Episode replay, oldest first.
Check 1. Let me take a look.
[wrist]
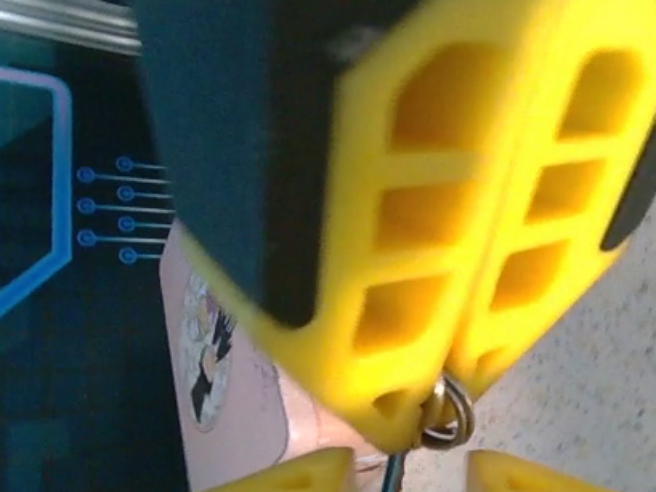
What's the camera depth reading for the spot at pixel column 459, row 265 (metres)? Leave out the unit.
0.061

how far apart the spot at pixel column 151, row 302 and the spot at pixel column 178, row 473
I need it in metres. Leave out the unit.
0.174

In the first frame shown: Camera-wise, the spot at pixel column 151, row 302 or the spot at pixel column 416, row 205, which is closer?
spot at pixel column 416, row 205

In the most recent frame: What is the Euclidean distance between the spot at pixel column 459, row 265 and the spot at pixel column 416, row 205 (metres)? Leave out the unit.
0.007

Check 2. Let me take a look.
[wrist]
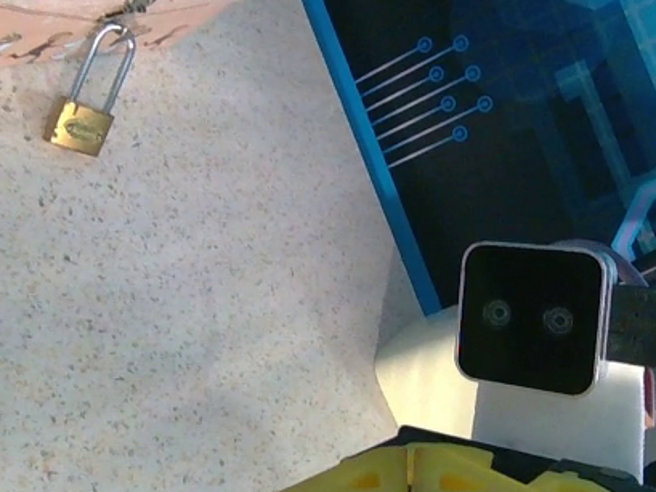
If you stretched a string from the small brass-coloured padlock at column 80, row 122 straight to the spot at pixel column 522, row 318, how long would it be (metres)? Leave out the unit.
0.278

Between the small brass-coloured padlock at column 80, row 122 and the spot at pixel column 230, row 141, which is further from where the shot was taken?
spot at pixel column 230, row 141

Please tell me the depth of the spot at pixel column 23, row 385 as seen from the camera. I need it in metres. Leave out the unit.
0.298

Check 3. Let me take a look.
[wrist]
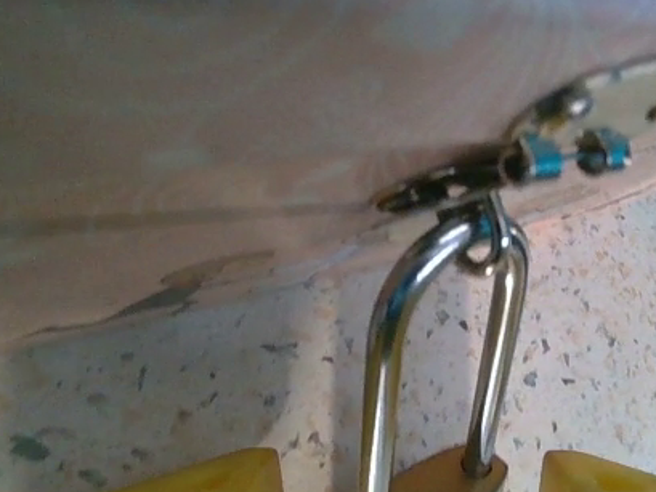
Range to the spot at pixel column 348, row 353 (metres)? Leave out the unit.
0.117

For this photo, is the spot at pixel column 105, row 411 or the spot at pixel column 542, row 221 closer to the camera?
spot at pixel column 105, row 411

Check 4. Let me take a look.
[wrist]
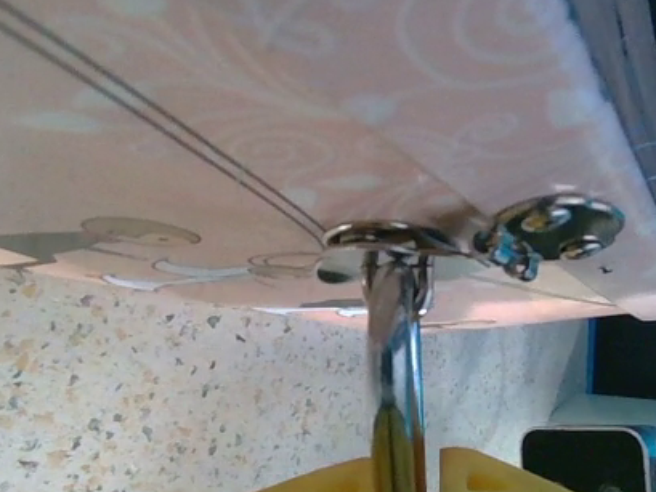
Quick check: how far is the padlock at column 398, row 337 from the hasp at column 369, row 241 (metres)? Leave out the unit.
0.012

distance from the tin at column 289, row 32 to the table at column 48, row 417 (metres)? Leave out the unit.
0.121

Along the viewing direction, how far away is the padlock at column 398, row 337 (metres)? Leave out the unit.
0.061

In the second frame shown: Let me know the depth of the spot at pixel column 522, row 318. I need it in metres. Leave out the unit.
0.170

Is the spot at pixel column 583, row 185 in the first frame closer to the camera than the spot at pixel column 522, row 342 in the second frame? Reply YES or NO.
YES

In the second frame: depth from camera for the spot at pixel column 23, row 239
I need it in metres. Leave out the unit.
0.325

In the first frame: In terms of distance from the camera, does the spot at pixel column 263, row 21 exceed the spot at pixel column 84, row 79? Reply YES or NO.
NO

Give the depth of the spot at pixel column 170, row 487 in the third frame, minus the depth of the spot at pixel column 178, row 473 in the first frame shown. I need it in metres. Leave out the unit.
-0.529

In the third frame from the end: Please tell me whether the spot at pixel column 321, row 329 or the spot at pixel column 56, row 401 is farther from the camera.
spot at pixel column 321, row 329

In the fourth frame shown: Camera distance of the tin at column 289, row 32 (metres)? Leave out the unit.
0.038

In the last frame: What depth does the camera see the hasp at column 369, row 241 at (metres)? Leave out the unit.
0.068

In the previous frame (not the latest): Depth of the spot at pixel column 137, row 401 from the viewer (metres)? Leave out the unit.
0.098

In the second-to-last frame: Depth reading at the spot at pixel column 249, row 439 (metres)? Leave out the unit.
0.104

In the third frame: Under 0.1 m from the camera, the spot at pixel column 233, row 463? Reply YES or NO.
YES

